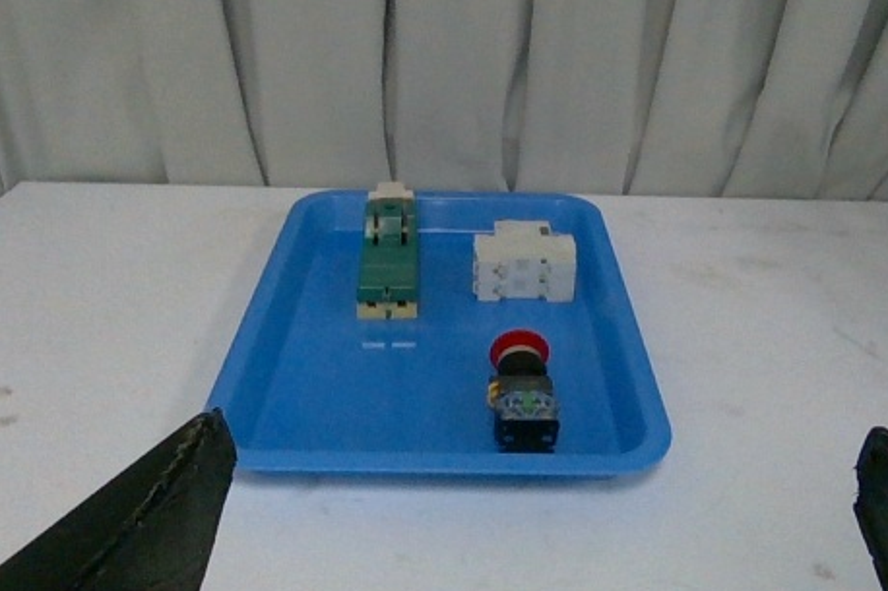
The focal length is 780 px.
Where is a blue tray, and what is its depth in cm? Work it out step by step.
Pixel: (322, 390)
Opposite edges: (238, 331), (639, 336)
Span in the image = sqrt((639 - 238)^2 + (336 - 331)^2) = 401 px
True span ≈ 25.7 cm
Distance from the camera = focal length * true span / span in the image = 780 * 25.7 / 401 = 50.0 cm
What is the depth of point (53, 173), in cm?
73.3
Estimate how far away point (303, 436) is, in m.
0.46
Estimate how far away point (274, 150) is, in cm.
71.3
